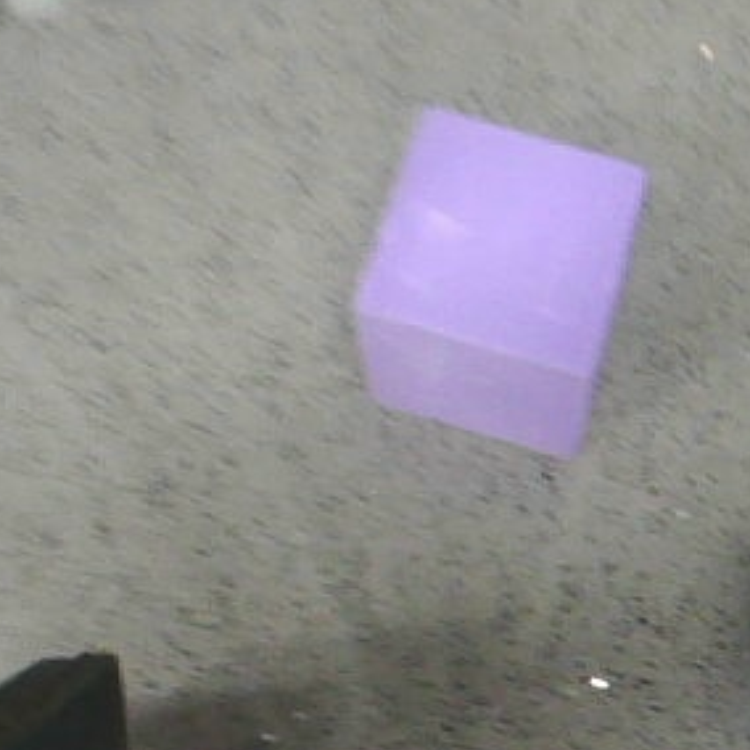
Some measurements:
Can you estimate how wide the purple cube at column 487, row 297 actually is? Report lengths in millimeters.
59mm
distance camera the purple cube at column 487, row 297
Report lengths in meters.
0.308m
